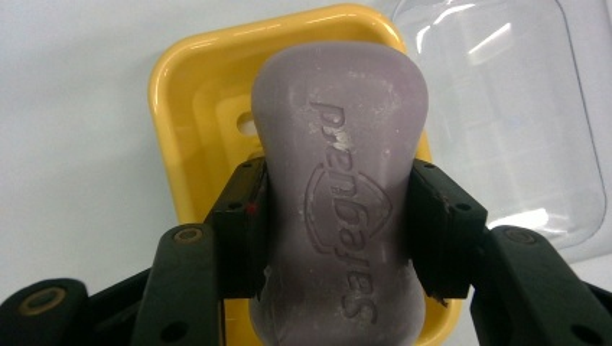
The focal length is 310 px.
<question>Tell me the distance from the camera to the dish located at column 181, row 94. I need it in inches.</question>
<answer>4.4</answer>
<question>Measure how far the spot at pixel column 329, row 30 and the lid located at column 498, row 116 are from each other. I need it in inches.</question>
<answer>3.7</answer>
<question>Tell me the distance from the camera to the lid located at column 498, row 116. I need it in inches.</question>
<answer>5.7</answer>
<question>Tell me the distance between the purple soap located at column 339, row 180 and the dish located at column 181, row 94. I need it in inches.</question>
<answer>3.0</answer>
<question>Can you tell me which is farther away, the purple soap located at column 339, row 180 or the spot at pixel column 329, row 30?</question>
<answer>spot at pixel column 329, row 30</answer>
